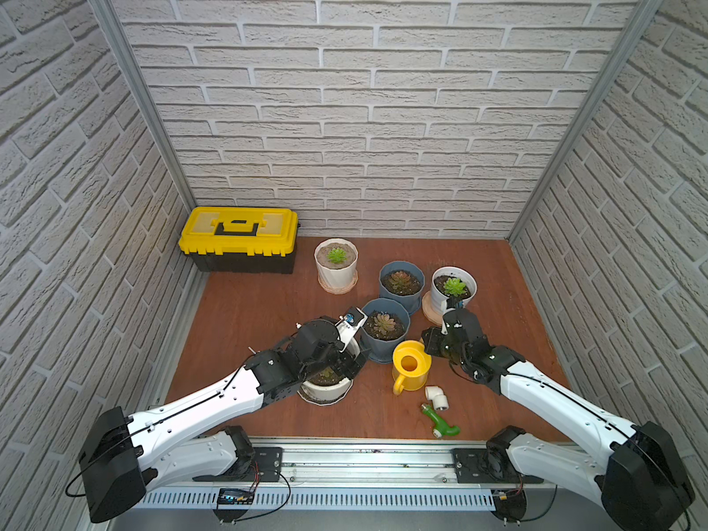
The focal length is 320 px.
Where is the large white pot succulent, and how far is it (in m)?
(325, 387), 0.734 m
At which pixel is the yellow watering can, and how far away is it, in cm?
(409, 369), 78.8 cm
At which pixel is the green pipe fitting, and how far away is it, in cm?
(441, 427), 80.1 cm
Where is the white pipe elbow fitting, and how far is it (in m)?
(440, 400), 0.826 m
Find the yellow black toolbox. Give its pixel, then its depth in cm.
(263, 240), 102.4 cm
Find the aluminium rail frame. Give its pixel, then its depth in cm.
(400, 476), 75.7 cm
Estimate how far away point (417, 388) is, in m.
0.864
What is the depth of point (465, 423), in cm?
82.1
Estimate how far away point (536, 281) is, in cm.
111.9
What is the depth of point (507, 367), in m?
0.576
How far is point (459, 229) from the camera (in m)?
1.248
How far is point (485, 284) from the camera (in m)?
1.100
